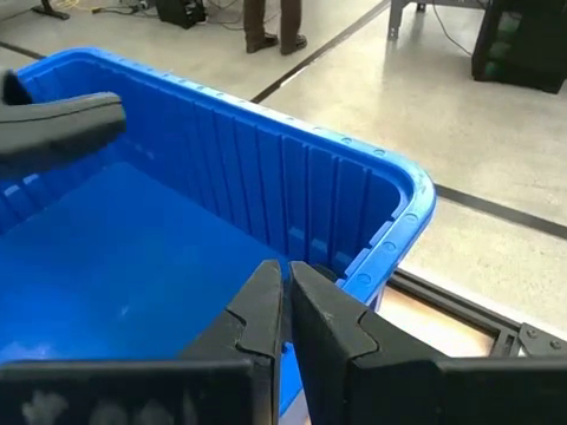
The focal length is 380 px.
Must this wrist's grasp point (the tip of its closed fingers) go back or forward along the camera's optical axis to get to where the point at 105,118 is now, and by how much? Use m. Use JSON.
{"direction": "forward", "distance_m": 0.087}

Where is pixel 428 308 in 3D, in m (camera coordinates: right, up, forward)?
(0.164, -0.110, 0.450)

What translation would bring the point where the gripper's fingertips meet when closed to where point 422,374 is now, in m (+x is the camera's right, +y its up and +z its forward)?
(0.011, 0.002, -0.071)

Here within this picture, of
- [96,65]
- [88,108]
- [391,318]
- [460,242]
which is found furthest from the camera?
[460,242]

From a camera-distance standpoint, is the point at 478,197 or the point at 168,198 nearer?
the point at 168,198

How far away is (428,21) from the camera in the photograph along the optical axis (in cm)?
305.4

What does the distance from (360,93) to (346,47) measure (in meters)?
0.655

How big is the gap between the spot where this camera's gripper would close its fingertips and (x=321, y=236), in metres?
0.324

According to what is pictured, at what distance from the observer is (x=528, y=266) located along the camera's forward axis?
4.921ft

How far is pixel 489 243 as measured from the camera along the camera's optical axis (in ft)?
5.193

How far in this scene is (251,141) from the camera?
0.410m

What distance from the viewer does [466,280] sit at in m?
1.476

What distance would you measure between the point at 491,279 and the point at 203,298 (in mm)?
1330

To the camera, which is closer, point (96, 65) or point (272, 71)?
point (96, 65)

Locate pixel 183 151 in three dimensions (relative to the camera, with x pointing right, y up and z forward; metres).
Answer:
(-0.137, 0.083, 0.517)

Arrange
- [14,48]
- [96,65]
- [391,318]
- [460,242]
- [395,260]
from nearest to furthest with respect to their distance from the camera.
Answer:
[395,260] → [391,318] → [96,65] → [460,242] → [14,48]

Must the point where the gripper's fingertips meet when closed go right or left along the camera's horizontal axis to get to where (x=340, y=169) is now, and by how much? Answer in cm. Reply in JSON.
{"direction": "right", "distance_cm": 4.8}

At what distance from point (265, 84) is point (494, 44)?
1.370 metres

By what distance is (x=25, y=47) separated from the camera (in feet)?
11.366

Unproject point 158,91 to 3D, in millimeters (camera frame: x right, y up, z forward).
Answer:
(-154, 150, 465)

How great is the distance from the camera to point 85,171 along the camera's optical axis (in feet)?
2.082

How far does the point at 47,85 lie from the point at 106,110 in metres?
0.435

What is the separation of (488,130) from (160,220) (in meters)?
2.015

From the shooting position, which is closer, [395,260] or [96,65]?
[395,260]

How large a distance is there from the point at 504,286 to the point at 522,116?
114.4 centimetres

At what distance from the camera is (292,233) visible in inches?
18.31

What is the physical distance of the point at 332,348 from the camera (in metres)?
0.066
